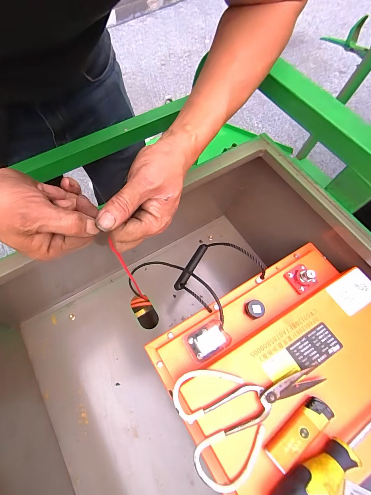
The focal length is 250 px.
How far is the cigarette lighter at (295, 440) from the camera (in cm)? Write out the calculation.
Edges: (325, 403), (273, 462)
Real span ≈ 8.3 cm
Span in pixels = √((325 − 273)² + (462 − 403)²) = 79 px
Depth = focal length × real span ÷ span in pixels = 250 × 8.3 ÷ 79 = 26.3 cm
